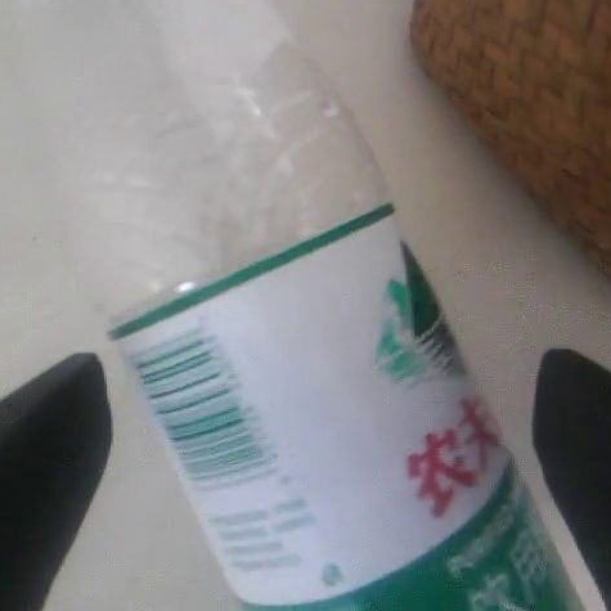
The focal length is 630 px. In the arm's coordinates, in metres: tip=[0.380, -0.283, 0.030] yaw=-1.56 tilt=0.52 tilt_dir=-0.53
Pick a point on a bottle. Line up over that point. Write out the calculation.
Bottle: pixel (305, 418)
Going straight down, the gripper lands at: (336, 442)
Gap right in the image ~ -0.013 m
Gap up in the image ~ 0.009 m
Image right, in the arm's axes = (cos(yaw), sin(yaw)) = (cos(-1.56), sin(-1.56)) = (0.011, -1.000)
Image up, in the arm's axes = (-sin(yaw), cos(yaw)) = (1.000, 0.011)
Move = gap right * image right + gap up * image up = -0.013 * (0.011, -1.000) + 0.009 * (1.000, 0.011) = (0.009, 0.013) m
Target = tip + move = (0.380, -0.283) + (0.009, 0.013) = (0.389, -0.270) m
Distance to move = sqrt(0.009**2 + 0.013**2) = 0.016 m
Lined up to begin with (within 0.02 m)? 0.016 < 0.02, so yes
